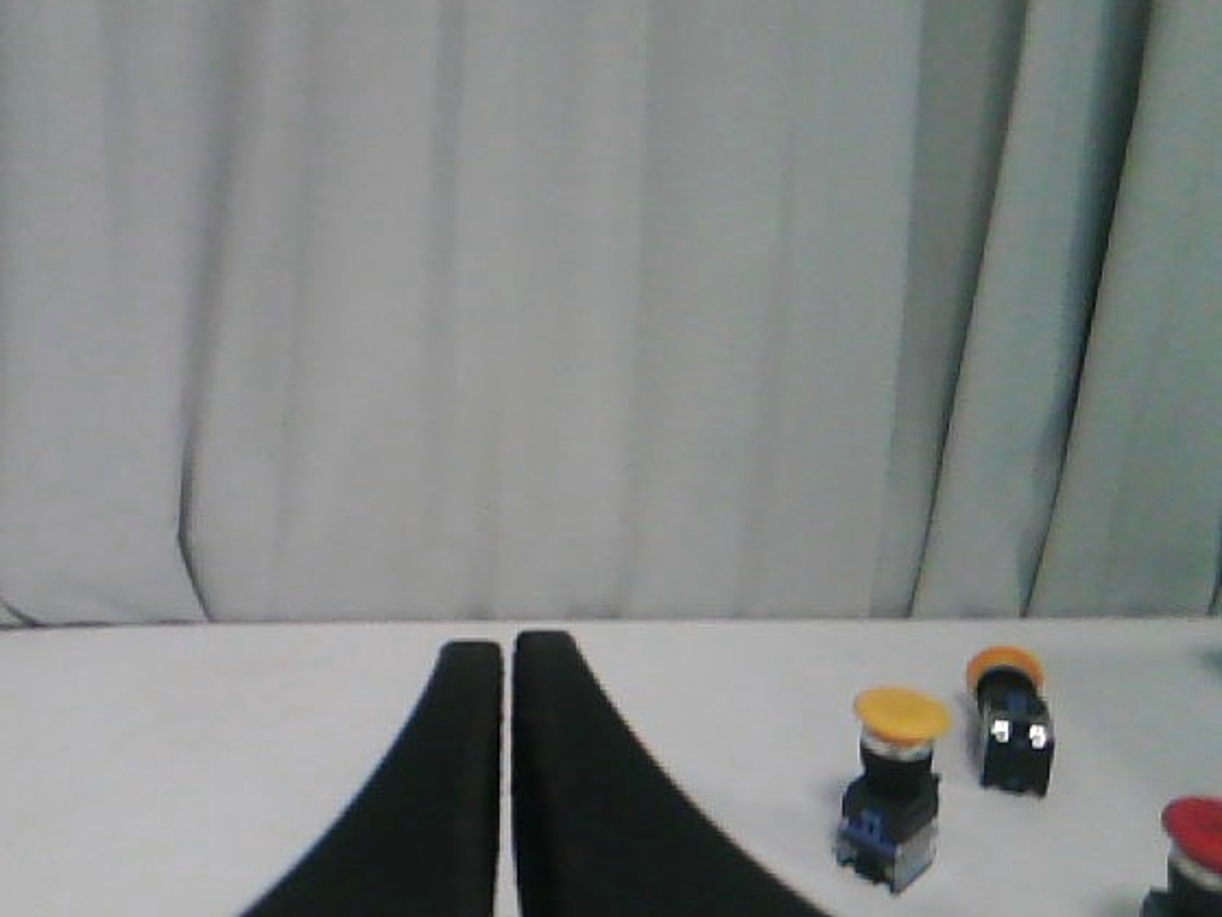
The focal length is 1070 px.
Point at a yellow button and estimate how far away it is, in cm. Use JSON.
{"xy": [900, 715], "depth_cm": 44.8}
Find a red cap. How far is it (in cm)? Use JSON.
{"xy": [1190, 817], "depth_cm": 38.3}
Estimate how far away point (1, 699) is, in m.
0.593
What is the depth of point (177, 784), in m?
0.520
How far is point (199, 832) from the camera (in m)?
0.486
